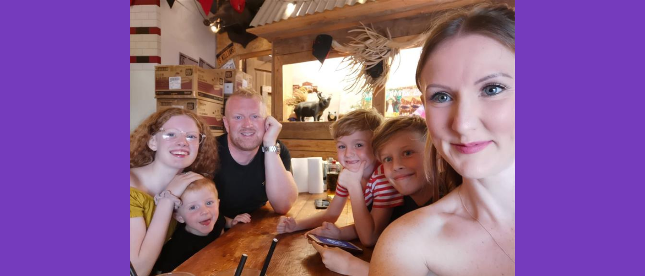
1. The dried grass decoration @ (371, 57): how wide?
Somewhere near 14.2 inches.
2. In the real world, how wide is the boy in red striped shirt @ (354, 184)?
14.9 inches wide.
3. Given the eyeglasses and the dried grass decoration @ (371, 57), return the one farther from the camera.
The more distant is the dried grass decoration.
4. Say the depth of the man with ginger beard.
Around 58.1 inches.
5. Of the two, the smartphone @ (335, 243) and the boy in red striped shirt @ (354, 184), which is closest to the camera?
The smartphone is nearer the lens.
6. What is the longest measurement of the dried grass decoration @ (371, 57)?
Best guess, 22.0 inches.
